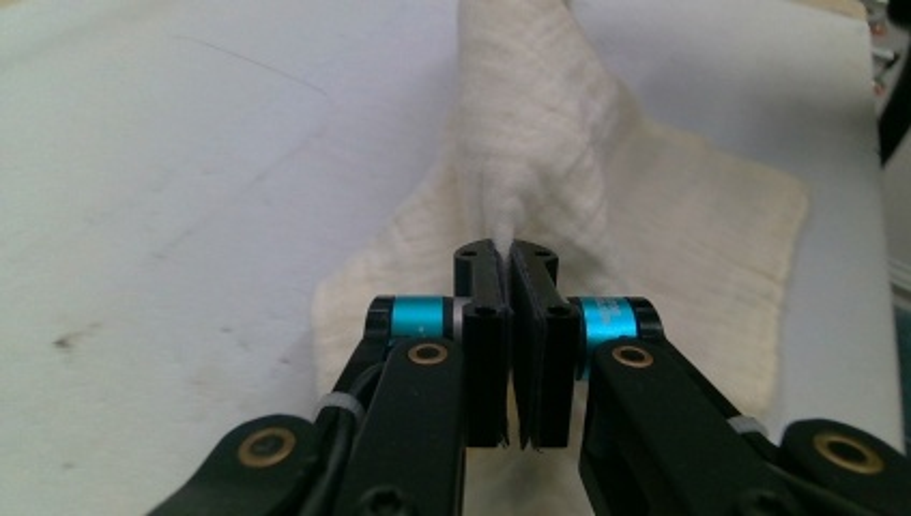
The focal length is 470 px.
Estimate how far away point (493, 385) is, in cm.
8.2
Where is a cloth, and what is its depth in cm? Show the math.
Position in the image: (669, 220)
Endpoints: (413, 194), (802, 215)
Span in the image = √((802 - 413)² + (215 - 194)²) = 390 px
Real span ≈ 18.5 cm
Distance from the camera = focal length × real span / span in the image = 470 × 18.5 / 390 = 22.3 cm
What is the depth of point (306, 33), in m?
0.298
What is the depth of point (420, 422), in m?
0.058
